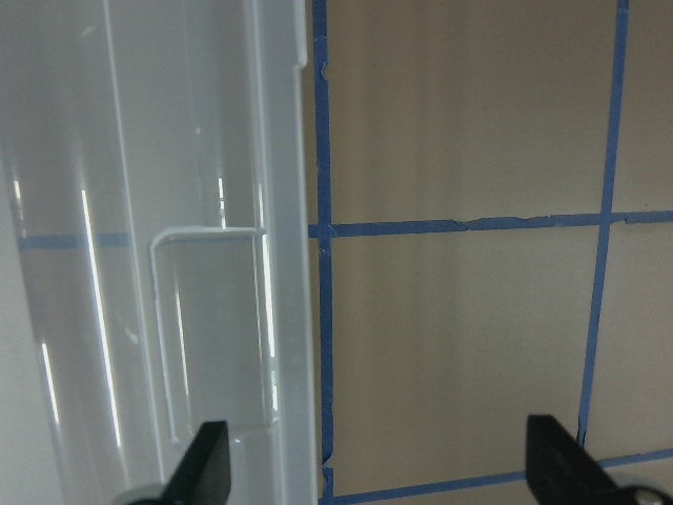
As the crow flies, the surface at column 47, row 392 to the surface at column 130, row 312 is 0.088 m.
The surface at column 649, row 253 appears at a camera distance of 0.424 m.
The segment joining the surface at column 652, row 179 and the surface at column 521, row 341 has a length of 0.174 m.
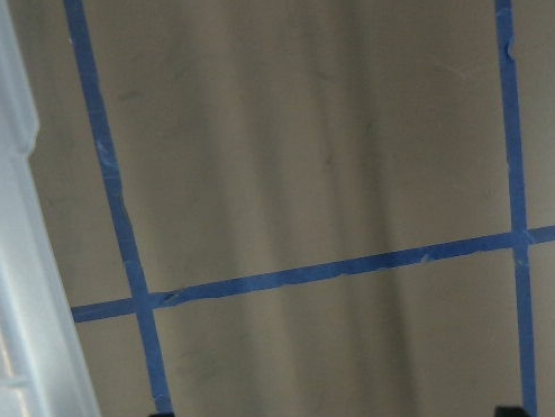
As the crow flies, the surface at column 269, row 10 to the surface at column 92, row 184 is 0.139 m.
The surface at column 249, row 32 appears at a camera distance of 0.295 m.
The segment joining the surface at column 249, row 32 and the surface at column 21, row 63 has a length of 0.124 m.
